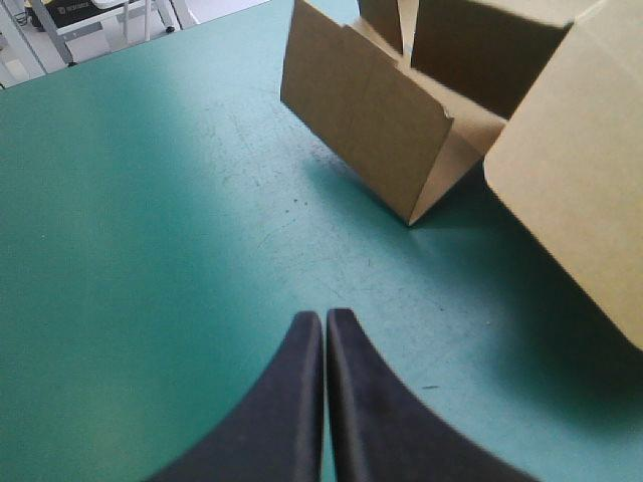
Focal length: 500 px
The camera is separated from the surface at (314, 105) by 40.9 cm.
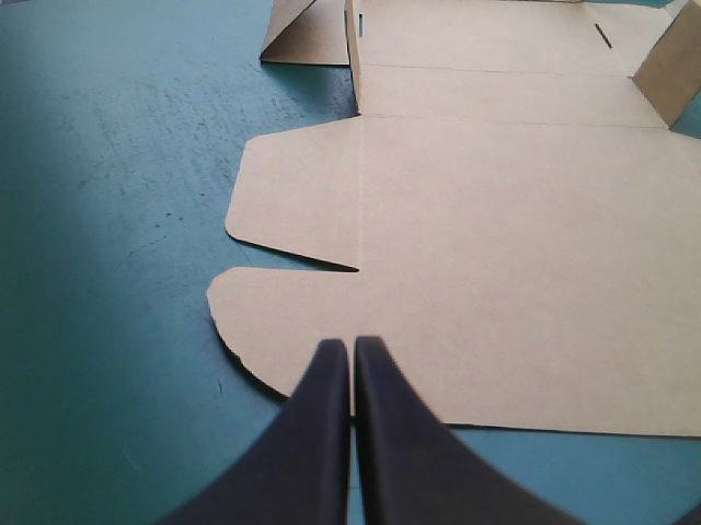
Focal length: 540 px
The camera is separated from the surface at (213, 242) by 38.4 cm.
